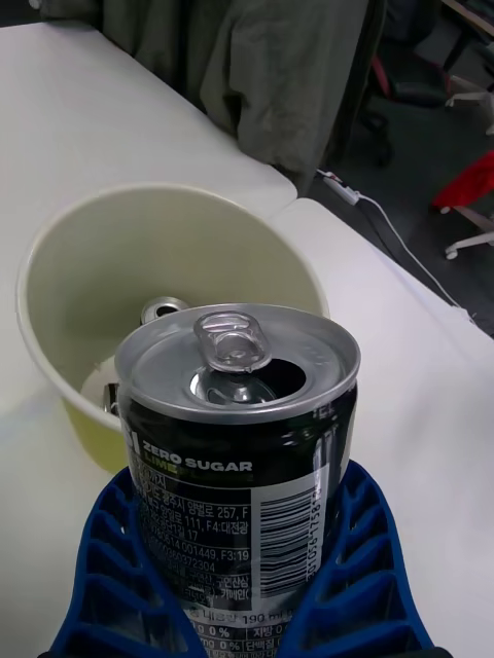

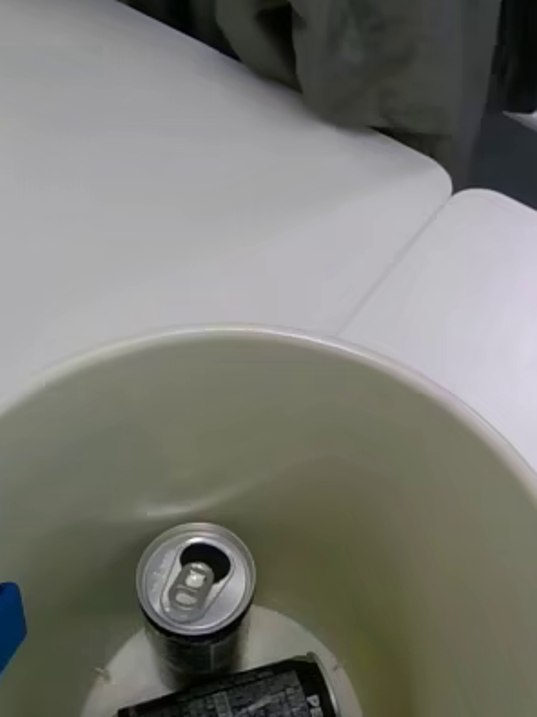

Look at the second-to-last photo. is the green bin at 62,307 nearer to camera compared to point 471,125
Yes
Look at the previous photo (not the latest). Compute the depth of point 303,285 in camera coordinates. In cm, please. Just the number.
32
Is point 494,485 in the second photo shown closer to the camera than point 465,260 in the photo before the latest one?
Yes
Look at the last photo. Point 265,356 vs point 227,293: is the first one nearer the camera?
Yes
